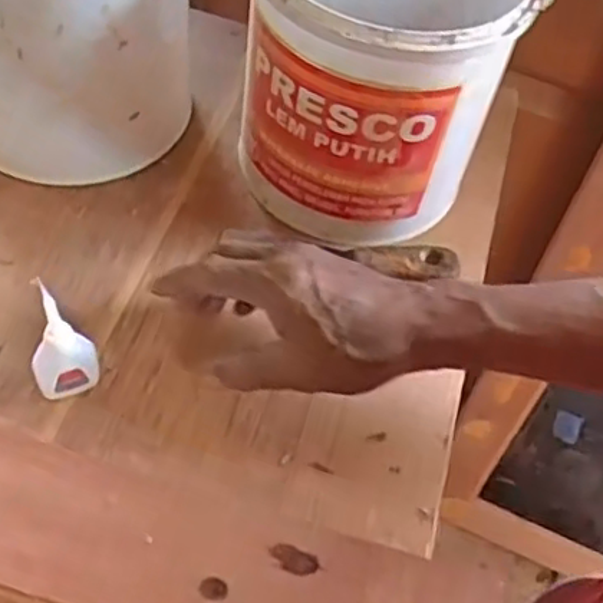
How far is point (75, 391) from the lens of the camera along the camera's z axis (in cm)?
49.2

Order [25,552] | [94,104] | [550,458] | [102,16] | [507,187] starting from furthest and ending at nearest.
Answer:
[550,458], [507,187], [94,104], [102,16], [25,552]

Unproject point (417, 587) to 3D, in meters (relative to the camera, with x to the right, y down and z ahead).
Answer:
(0.058, 0.142, 0.424)

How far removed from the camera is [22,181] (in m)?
0.58

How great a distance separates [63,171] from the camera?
0.58 meters

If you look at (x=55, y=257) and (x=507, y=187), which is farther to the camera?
(x=507, y=187)

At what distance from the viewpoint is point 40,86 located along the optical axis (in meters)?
0.51

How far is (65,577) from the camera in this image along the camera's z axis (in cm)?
40.6

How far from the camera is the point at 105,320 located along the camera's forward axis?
0.53 m

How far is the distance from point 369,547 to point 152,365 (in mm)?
174

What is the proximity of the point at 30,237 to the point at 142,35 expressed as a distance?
0.16 metres

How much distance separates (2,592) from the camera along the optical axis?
40.4 cm

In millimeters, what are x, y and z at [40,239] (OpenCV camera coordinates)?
(-180, -44, 556)

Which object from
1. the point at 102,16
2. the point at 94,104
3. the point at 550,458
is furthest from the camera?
the point at 550,458

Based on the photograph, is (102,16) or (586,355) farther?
(102,16)

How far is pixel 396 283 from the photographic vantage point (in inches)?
17.98

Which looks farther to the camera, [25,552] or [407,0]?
[407,0]

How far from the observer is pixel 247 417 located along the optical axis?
1.677 feet

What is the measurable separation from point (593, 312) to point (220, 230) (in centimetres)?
27.0

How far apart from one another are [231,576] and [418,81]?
28.2 cm

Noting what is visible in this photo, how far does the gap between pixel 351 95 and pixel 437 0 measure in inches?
6.37

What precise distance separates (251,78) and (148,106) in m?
0.08

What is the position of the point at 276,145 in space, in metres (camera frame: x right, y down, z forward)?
(-0.017, -0.106, 0.536)
